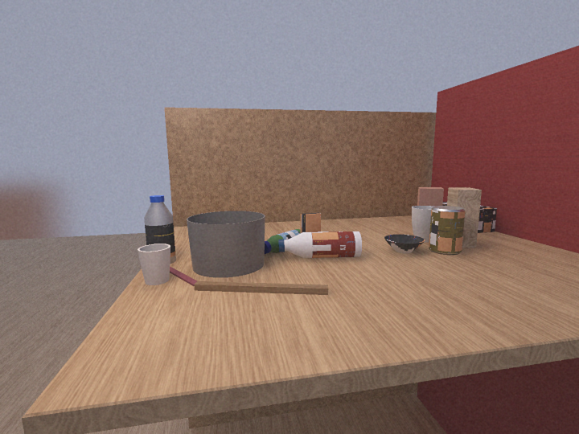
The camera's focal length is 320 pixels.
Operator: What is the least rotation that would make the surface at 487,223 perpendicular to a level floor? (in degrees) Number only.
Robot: 0
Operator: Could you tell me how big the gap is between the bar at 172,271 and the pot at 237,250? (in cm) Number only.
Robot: 2
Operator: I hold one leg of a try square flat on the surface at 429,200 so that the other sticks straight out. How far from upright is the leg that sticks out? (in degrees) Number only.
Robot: 90
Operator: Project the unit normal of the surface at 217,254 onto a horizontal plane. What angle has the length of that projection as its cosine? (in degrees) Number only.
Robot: 3
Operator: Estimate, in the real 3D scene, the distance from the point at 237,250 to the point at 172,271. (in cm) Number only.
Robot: 15
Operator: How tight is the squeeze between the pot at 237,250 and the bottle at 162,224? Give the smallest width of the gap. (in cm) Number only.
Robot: 5
